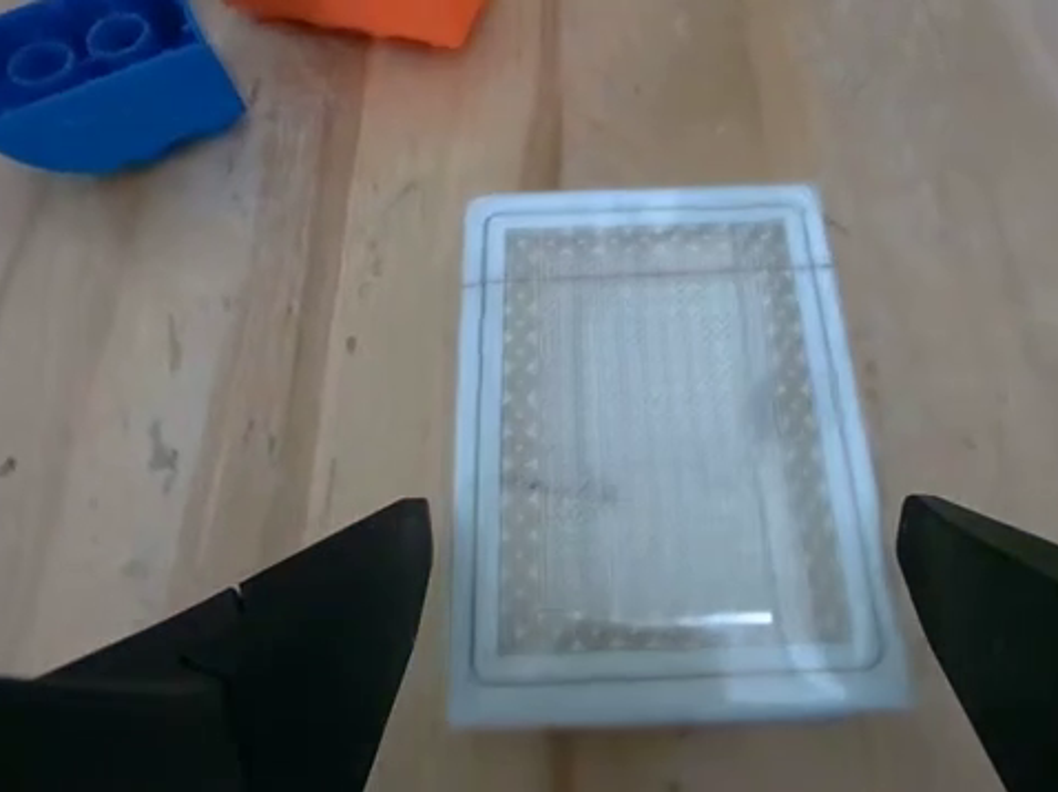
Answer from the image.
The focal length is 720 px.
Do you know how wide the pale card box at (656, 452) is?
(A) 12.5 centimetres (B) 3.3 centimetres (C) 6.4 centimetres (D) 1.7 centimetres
C
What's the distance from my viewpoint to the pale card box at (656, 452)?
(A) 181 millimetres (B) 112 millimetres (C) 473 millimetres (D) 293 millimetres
B
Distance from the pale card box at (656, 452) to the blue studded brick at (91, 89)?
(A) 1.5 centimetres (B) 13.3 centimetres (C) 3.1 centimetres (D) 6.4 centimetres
B
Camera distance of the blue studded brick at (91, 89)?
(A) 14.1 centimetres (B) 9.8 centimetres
A
